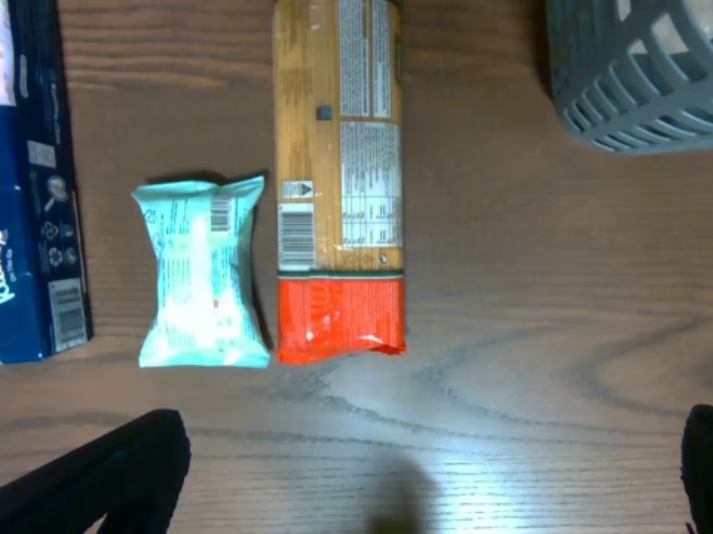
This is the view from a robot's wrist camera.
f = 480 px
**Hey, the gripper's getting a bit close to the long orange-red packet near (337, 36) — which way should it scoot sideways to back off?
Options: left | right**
right

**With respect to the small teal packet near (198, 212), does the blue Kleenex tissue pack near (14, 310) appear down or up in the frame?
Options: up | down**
down

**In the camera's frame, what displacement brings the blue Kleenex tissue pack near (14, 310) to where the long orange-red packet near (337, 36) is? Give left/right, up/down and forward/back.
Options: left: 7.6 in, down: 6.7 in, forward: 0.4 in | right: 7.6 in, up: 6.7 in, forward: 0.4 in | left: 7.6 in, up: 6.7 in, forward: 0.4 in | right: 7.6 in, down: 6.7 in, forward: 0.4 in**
right: 7.6 in, up: 6.7 in, forward: 0.4 in

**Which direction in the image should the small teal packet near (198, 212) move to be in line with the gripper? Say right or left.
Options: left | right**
right

